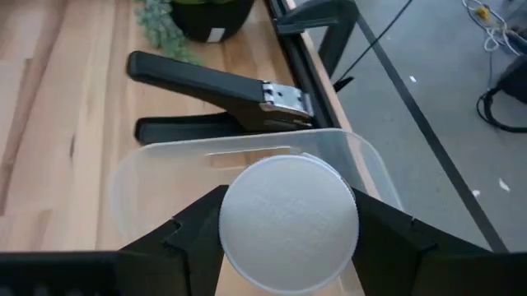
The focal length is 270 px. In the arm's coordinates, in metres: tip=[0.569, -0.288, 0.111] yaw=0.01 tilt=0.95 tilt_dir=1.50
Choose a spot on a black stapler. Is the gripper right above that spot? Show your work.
Black stapler: at (213, 86)
Going straight down, the gripper lands at: (289, 195)
Gap right in the image ≈ -0.041 m
Gap up in the image ≈ 0.084 m
Image right, in the arm's axes = (cos(yaw), sin(yaw)) = (cos(0.01), sin(0.01)) = (1.000, 0.010)
Image up, in the arm's axes = (-sin(yaw), cos(yaw)) = (-0.010, 1.000)
Move = gap right × image right + gap up × image up = -0.041 × (1.000, 0.010) + 0.084 × (-0.010, 1.000) = (-0.042, 0.084) m
Goal = tip + move = (0.569, -0.288) + (-0.042, 0.084) = (0.527, -0.204) m
Distance to move = √((-0.042)² + 0.084²) = 0.094 m
Lined up (within 0.02 m)? 0.094 ≥ 0.02, so no
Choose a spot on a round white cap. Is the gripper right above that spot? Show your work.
Round white cap: at (287, 222)
Going straight down, the gripper lands at: (289, 195)
Gap right in the image ≈ -0.005 m
Gap up in the image ≈ -0.018 m
Image right, in the arm's axes = (cos(yaw), sin(yaw)) = (cos(0.01), sin(0.01)) = (1.000, 0.010)
Image up, in the arm's axes = (-sin(yaw), cos(yaw)) = (-0.010, 1.000)
Move = gap right × image right + gap up × image up = -0.005 × (1.000, 0.010) + (-0.018) × (-0.010, 1.000) = (-0.005, -0.018) m
Goal = tip + move = (0.569, -0.288) + (-0.005, -0.018) = (0.564, -0.306) m
Distance to move = √((-0.005)² + (-0.018)²) = 0.019 m
Lined up (within 0.02 m)? 0.019 < 0.02, so yes
